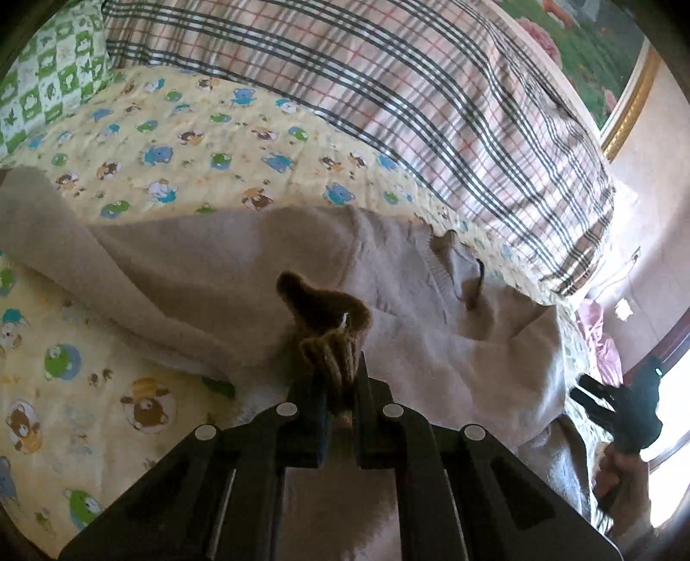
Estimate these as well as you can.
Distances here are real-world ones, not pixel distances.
- Estimate the distance that separates the spot at pixel (175, 135) and the spot at pixel (475, 290).
- 41.4 centimetres
- How do the spot at pixel (174, 441) and the spot at pixel (546, 149) compare, which is closer to the camera?
- the spot at pixel (174, 441)
- How far away does the spot at pixel (185, 271) sit from the point where this was shot?
- 15.7 centimetres
